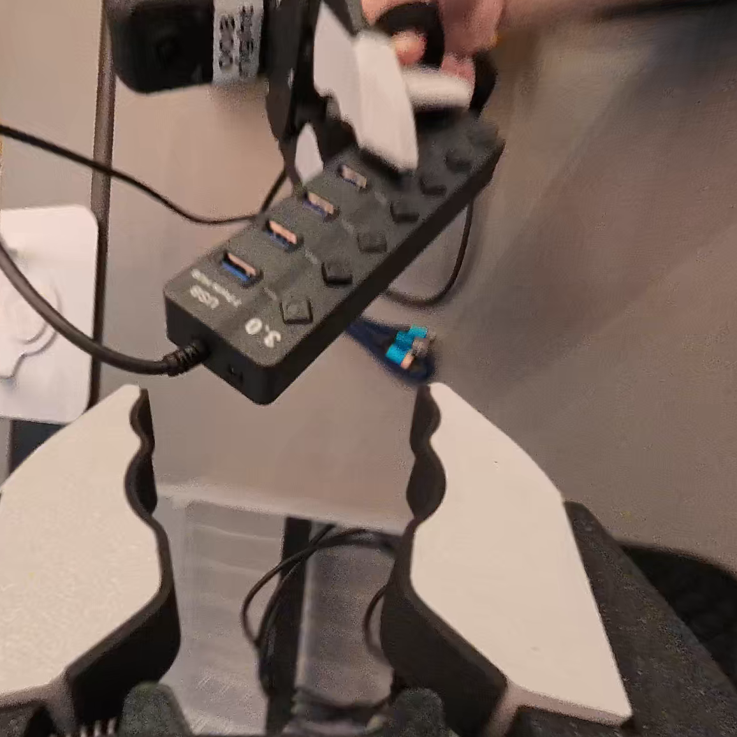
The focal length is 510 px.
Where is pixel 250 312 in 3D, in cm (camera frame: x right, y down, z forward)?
(-3.8, -1.7, 15.6)

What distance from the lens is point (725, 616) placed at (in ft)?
1.231

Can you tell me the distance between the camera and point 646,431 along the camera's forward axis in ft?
1.354

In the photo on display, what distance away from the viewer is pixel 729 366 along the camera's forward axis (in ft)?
1.337

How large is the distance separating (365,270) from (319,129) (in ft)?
0.380

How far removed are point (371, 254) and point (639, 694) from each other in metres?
0.148

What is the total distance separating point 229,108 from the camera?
1.615 feet

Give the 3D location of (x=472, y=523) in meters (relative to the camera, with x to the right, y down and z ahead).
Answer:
(0.016, 0.026, 0.086)

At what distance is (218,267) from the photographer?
0.163 metres

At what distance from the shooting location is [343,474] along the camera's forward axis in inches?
17.63

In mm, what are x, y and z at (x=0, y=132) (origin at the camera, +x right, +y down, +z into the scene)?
(-262, -166, 344)

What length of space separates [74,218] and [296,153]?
1.179 ft

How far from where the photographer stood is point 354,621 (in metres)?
0.432

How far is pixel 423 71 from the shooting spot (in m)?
0.241

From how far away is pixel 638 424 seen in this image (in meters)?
0.414
